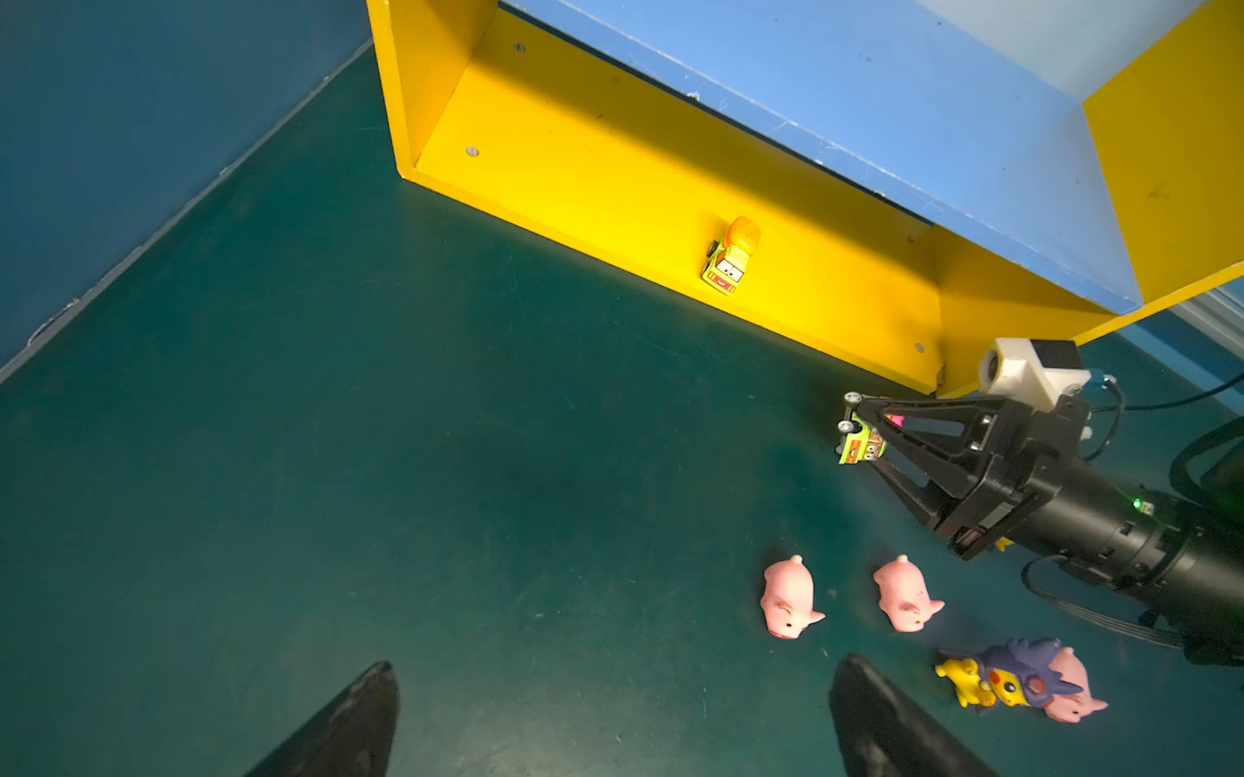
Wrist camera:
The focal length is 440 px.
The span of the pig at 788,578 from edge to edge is 3.4 cm.
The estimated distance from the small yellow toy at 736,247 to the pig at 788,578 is 22.4 cm.
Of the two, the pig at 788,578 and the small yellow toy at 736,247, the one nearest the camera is the pig.
